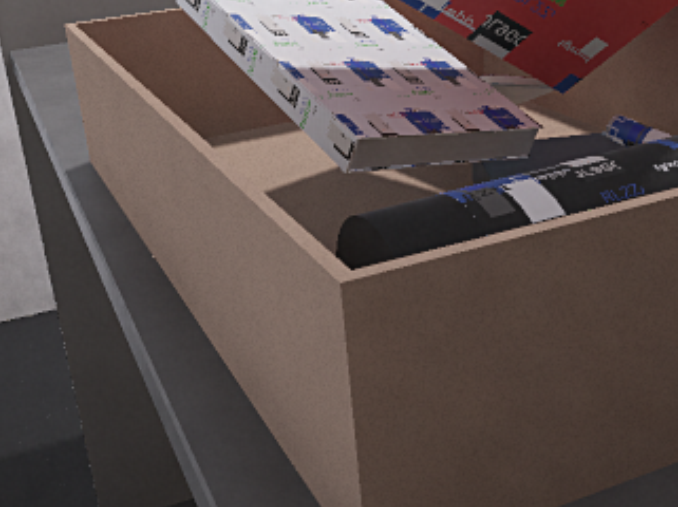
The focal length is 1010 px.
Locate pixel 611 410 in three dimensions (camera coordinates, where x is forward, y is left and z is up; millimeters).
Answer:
(396, -107, -62)

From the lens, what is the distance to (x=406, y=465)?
1.197 feet

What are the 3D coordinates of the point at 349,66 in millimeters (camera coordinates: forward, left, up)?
(658, -7, 122)

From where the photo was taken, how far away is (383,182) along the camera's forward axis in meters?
0.77

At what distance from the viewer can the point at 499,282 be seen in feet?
1.16

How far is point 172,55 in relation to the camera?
2.894ft

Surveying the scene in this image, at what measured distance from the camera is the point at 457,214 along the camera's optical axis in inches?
16.08

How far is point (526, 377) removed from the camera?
14.69 inches

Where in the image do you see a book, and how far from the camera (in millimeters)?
[355, 72], 652 millimeters

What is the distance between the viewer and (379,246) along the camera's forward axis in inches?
15.84

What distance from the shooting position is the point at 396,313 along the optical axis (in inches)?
13.43
